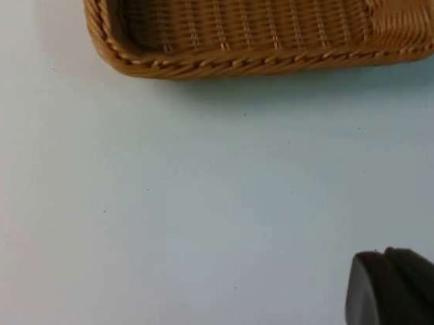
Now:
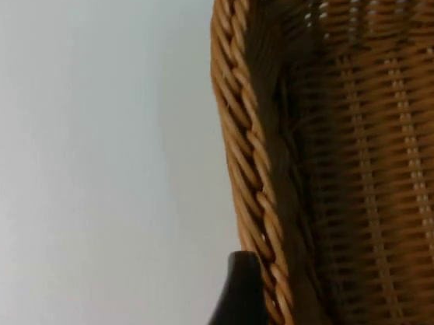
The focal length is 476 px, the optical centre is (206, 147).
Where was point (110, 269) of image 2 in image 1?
out of view
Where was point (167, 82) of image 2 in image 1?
out of view
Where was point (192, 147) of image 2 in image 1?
out of view
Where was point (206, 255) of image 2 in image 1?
[55, 7]
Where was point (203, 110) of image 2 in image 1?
out of view
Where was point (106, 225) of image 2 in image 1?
out of view
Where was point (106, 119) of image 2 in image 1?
out of view
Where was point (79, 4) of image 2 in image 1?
out of view
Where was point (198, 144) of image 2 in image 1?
out of view
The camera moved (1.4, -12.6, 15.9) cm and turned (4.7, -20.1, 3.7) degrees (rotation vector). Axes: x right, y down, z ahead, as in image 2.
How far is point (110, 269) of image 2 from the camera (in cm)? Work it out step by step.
Same point in image 1: out of view, so can't triangulate
Depth ≈ 23.8 cm
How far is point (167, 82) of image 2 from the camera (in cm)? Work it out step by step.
Same point in image 1: out of view, so can't triangulate
Depth ≈ 25.9 cm
